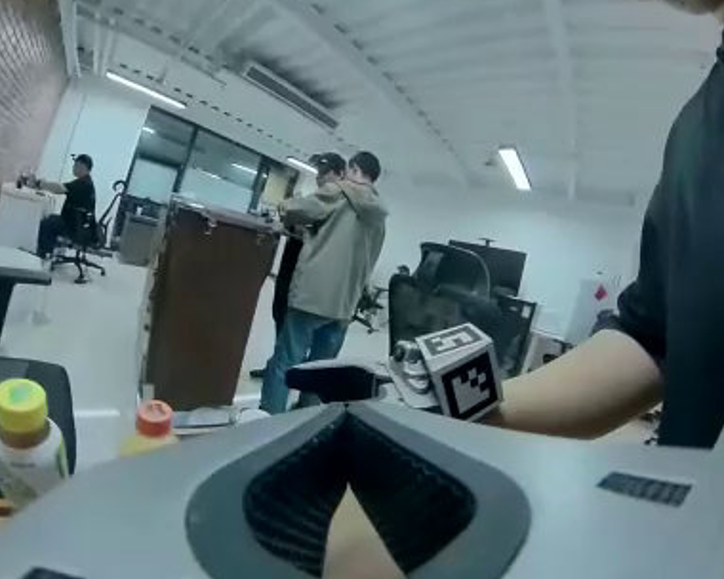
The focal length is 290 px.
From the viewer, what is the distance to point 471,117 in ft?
9.394

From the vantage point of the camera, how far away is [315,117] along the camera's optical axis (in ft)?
10.283

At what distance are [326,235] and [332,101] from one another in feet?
9.478

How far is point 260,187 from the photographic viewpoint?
13.928ft

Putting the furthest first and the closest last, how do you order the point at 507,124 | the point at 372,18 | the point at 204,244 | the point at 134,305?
the point at 507,124
the point at 134,305
the point at 372,18
the point at 204,244

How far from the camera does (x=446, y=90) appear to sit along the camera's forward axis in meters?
2.504

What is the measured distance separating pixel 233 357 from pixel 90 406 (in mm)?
817

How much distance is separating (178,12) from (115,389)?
3248 millimetres

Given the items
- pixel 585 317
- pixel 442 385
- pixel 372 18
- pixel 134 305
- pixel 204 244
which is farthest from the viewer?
pixel 585 317

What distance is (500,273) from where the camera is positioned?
13.355 ft

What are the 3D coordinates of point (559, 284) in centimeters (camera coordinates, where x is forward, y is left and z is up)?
(386.4, -291.3, 1.3)

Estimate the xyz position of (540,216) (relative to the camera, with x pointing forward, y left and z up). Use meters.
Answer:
(4.060, -2.803, 1.084)

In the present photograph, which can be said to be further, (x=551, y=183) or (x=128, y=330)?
(x=551, y=183)

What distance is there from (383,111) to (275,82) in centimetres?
137.8

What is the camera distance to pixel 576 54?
4.793 ft

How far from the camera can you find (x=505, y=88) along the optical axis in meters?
2.190

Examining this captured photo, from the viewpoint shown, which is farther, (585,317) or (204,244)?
(585,317)

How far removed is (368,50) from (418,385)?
296.5 centimetres

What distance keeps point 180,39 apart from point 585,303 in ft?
19.779

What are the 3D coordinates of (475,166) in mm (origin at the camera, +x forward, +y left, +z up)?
(4184, -1832, 1913)

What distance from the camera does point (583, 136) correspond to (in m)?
2.426

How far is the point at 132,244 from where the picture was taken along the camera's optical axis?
3.191 metres

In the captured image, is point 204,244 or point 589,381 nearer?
point 589,381
